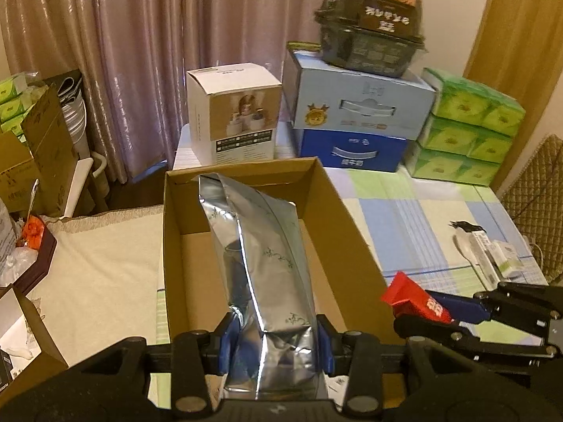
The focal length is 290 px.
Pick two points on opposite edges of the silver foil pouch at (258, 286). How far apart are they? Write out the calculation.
Real size ≈ 3.7 cm
Endpoints: (226, 290), (310, 280)
Apparent size = √((310 − 226)² + (290 − 280)²) = 85 px
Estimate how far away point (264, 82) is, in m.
0.435
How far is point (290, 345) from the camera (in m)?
0.111
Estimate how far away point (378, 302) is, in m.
0.299
